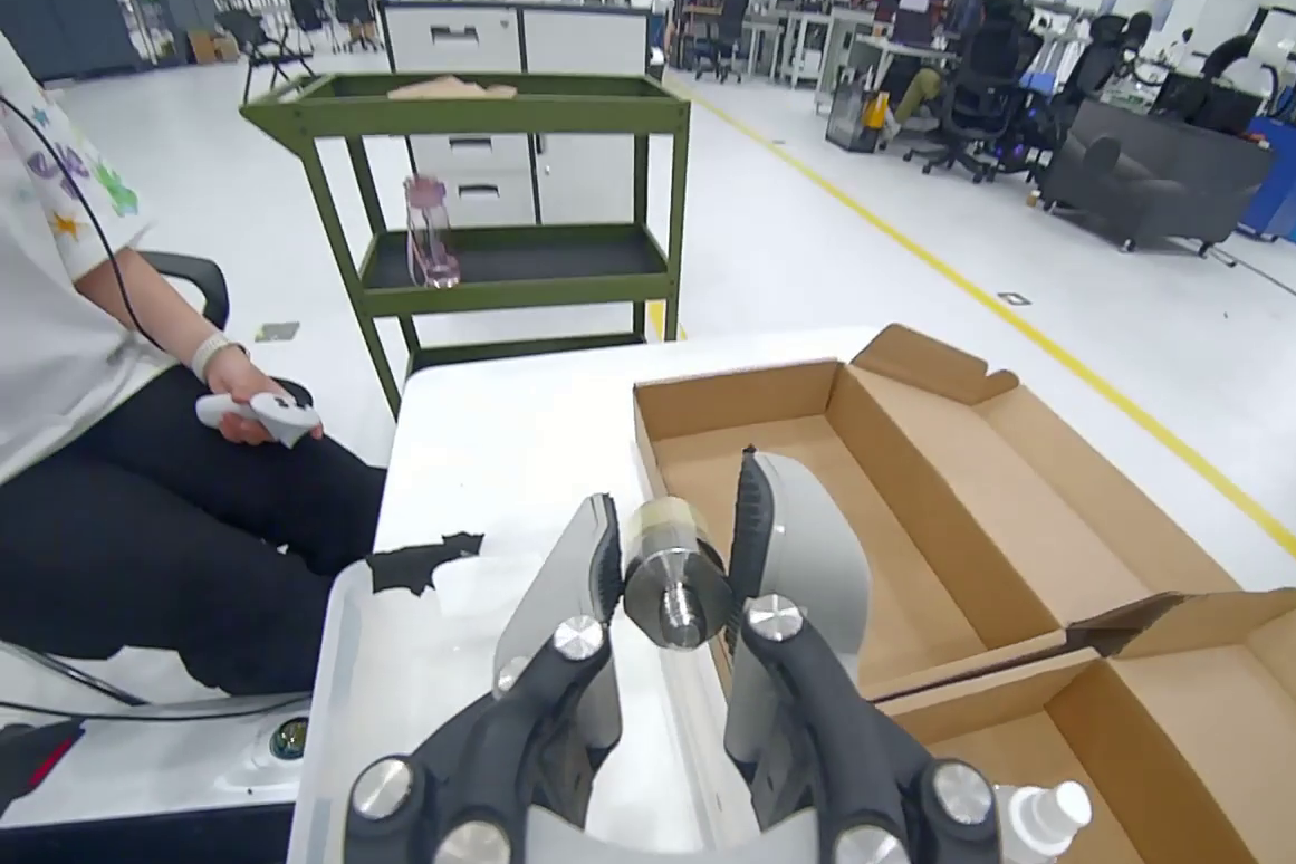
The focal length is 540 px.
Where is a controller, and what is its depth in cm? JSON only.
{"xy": [264, 414], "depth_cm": 59.0}
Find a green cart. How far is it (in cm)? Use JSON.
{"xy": [514, 291], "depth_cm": 108.7}
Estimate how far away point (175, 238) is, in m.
2.208
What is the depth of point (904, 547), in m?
0.446
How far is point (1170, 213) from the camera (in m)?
2.525
